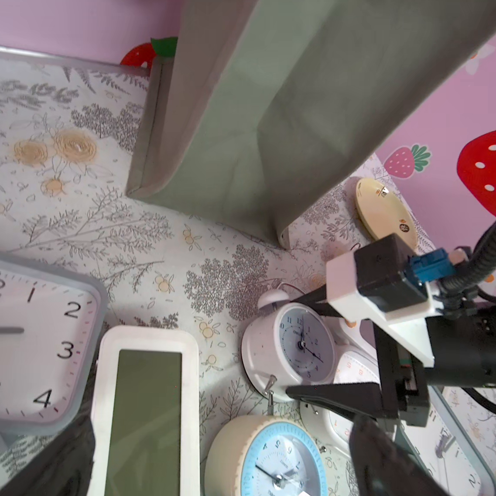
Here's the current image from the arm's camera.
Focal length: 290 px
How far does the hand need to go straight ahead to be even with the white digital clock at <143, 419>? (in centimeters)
Around 6.2 centimeters to go.
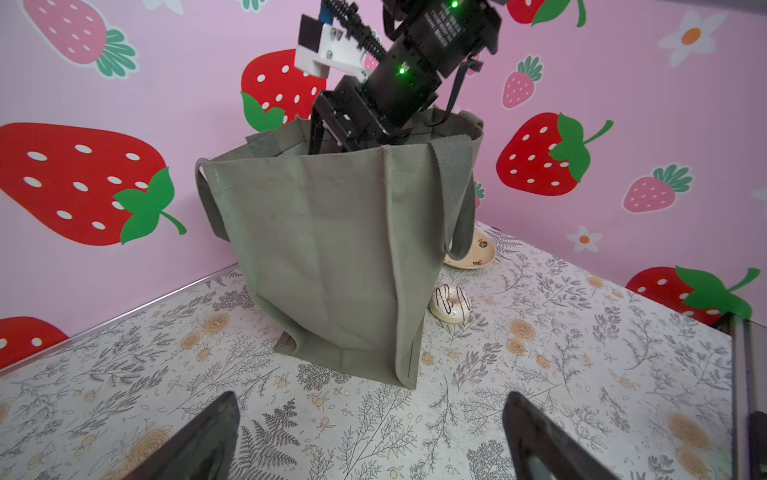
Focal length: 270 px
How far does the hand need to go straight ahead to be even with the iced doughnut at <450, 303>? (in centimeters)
Around 29.5 centimeters to go.
